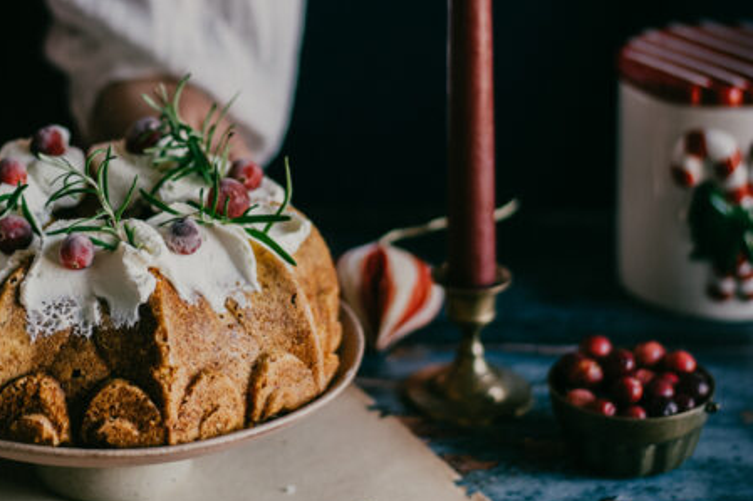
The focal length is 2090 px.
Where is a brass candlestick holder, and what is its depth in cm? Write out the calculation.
Location: (470, 364)
Endpoints: (468, 424), (472, 289)
Size in the image = √((472 − 468)² + (424 − 289)²) = 135 px
Physical size ≈ 7.0 cm
Distance from the camera = focal length × physical size ÷ size in the image = 2090 × 7.0 ÷ 135 = 108.4 cm
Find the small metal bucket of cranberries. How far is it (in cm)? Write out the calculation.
Location: (631, 406)
Endpoints: (550, 392), (706, 416)
Size in the image = √((706 − 550)² + (416 − 392)²) = 158 px
Physical size ≈ 7.6 cm
Distance from the camera = focal length × physical size ÷ size in the image = 2090 × 7.6 ÷ 158 = 100.5 cm
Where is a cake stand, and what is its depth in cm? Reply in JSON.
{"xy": [114, 463], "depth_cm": 92.7}
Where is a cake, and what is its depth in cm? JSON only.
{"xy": [118, 294], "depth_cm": 94.8}
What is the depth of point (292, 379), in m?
0.973
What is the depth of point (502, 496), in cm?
100.0
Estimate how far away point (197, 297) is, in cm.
95.7
